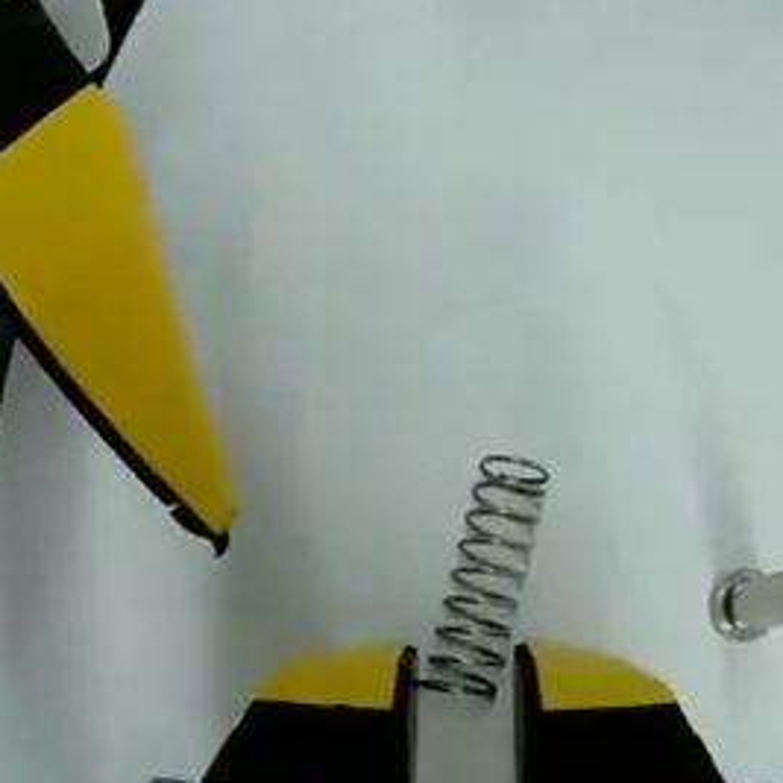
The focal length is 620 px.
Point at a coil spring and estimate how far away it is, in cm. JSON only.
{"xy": [467, 658], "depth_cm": 12.0}
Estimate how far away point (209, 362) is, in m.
0.15
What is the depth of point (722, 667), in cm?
11.8
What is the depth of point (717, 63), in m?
0.20
